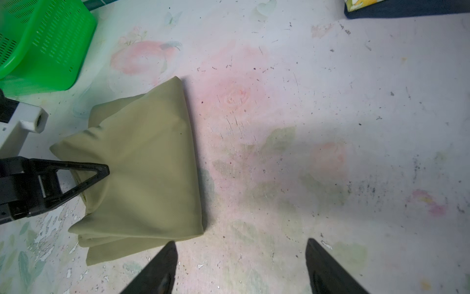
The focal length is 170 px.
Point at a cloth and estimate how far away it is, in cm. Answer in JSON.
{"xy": [142, 205], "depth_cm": 23.4}
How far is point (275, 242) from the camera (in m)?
0.192
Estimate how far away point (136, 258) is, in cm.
23.2
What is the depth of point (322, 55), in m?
0.234
